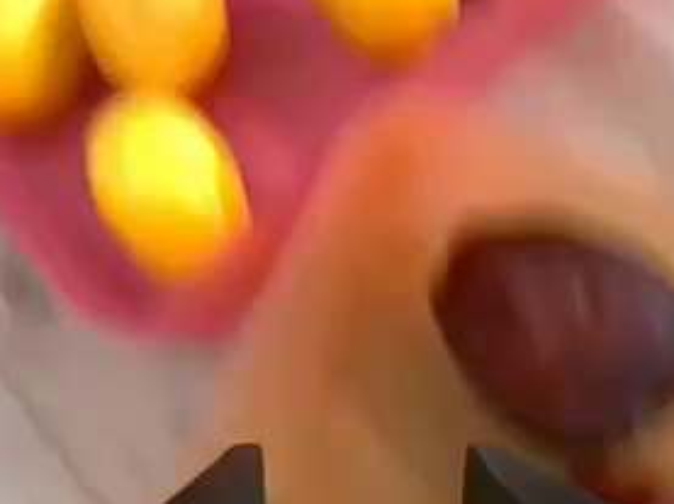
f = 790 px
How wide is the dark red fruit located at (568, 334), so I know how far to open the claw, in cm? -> 6.8
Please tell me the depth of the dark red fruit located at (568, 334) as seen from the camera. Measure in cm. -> 20.5
